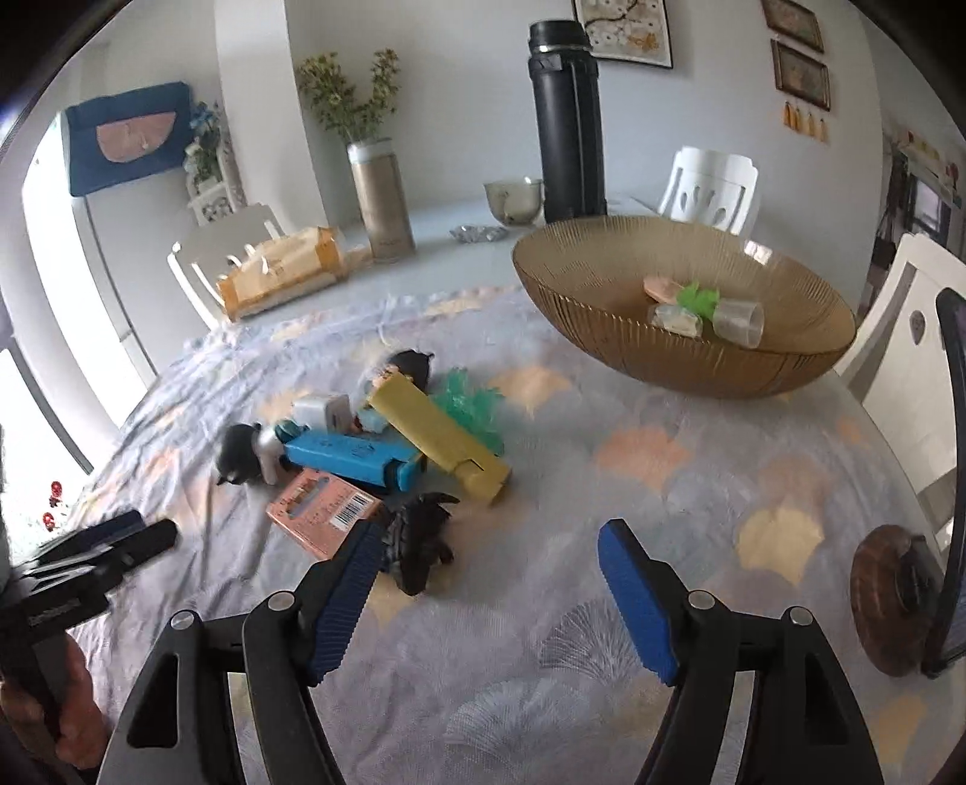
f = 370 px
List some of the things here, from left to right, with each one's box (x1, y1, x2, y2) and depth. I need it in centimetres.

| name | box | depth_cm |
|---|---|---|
| black and white figurine | [216, 423, 291, 486] | 19.3 |
| white small box | [292, 394, 354, 434] | 21.3 |
| metallic flower vase | [348, 139, 415, 261] | 41.2 |
| yellow pez dispenser | [368, 373, 510, 504] | 17.8 |
| green plastic toy | [430, 368, 504, 456] | 17.9 |
| large amber glass bowl | [513, 217, 856, 398] | 31.0 |
| green plastic toy | [677, 282, 720, 321] | 26.2 |
| clear plastic cup | [712, 298, 764, 349] | 22.9 |

